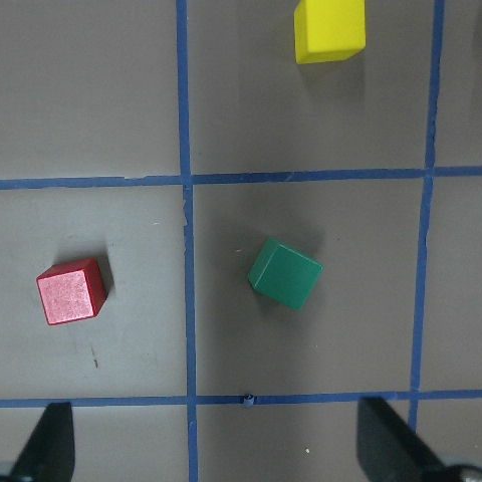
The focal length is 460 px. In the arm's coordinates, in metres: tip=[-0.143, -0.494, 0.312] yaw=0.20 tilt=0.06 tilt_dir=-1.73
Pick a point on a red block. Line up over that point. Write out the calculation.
Red block: at (70, 290)
Going straight down, the gripper lands at: (194, 248)
Offset right in the picture ~ -0.118 m
Offset up in the picture ~ -0.031 m
Picture right, in the arm's axes = (cos(yaw), sin(yaw)) = (cos(0.20), sin(0.20)) = (0.980, 0.199)
Picture up, in the arm's axes = (-sin(yaw), cos(yaw)) = (-0.199, 0.980)
Move = offset right * picture right + offset up * picture up = -0.118 * (0.980, 0.199) + (-0.031) * (-0.199, 0.980) = (-0.109, -0.054) m
Target = tip + move = (-0.143, -0.494) + (-0.109, -0.054) = (-0.252, -0.548) m
Distance to move = sqrt((-0.109)**2 + (-0.054)**2) = 0.122 m
Lined up already (within 0.02 m)? 0.122 >= 0.02, so no
